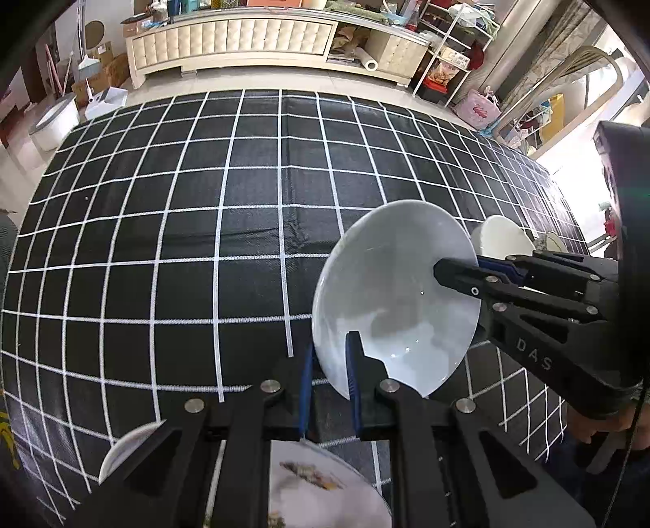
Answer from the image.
<question>At what distance from the camera does the surface at (291, 254) appear, in inches? Say it as you would aloud.</question>
<answer>Seven inches</answer>
<question>How far off is the surface at (321, 85) from the surface at (252, 87), in inches? Say it as you would aloud.</question>
<answer>Fourteen inches</answer>
<question>Point to the black checked tablecloth.</question>
<answer>(203, 228)</answer>
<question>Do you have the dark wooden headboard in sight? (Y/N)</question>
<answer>N</answer>
<question>Where in the image can you see the large white bowl?</question>
<answer>(390, 293)</answer>
